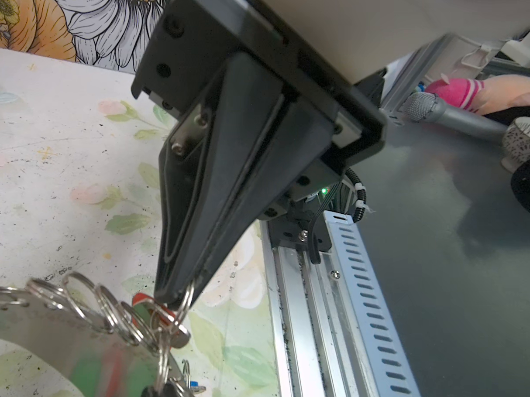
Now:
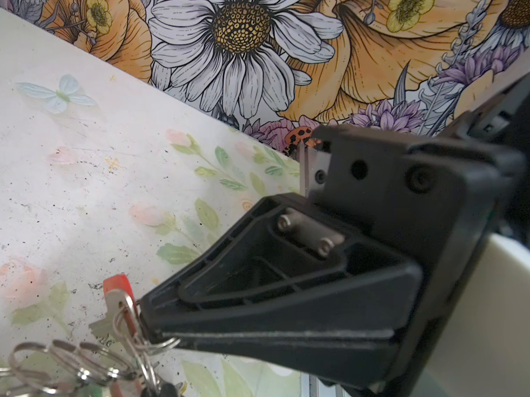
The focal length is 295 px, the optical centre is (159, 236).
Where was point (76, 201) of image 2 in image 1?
[12, 201]
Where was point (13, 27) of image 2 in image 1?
out of view
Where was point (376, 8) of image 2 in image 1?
out of view
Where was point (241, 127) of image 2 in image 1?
hidden
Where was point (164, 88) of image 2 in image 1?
[93, 61]
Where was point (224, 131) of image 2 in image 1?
hidden
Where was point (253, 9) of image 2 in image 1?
out of view
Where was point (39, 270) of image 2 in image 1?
out of view
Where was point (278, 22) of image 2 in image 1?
out of view
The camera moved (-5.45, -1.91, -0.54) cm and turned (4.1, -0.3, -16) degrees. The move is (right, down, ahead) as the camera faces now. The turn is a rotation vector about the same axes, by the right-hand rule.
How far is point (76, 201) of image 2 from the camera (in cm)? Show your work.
Match in image 1: (12, 201)
Lens distortion: small
Corrected for the turn = (12, 201) rotated by (-4.1, 0.3, 16) degrees = (28, 184)
Disparity in x = 28 - 76 = -48 px
Pixels from centre = 28 - 159 = -131 px
Depth = (focal length * move right - pixels from centre * move ahead) / disparity = (295 * (-5.45) - (-131) * (-0.54)) / (-48) = (-1607.75 - 70.74) / (-48) = -1678.49 / (-48) = 35.0 cm
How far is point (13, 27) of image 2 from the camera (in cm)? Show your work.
Match in image 1: out of view, so can't triangulate
Estimated depth: about 54.7 cm
